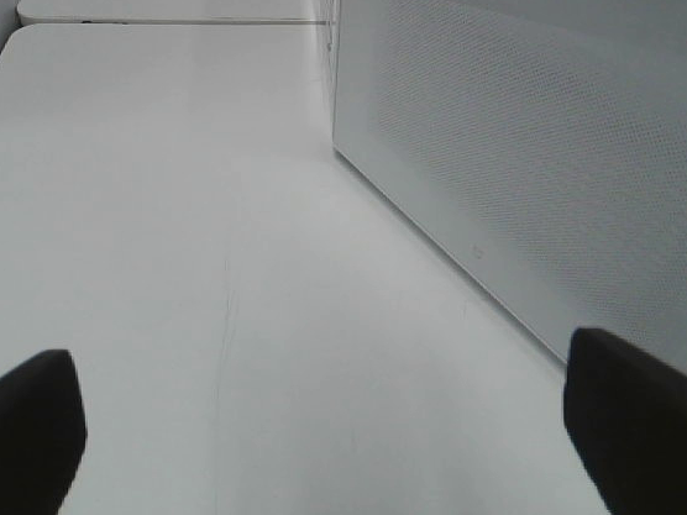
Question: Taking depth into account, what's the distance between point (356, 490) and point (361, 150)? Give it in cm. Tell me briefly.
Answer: The distance of point (356, 490) from point (361, 150) is about 26.3 centimetres.

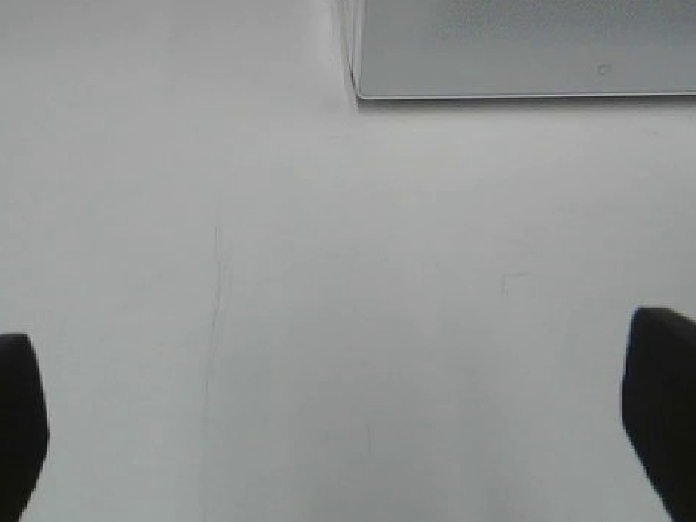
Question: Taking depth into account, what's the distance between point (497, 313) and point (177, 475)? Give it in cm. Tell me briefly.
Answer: The distance of point (497, 313) from point (177, 475) is about 19.3 centimetres.

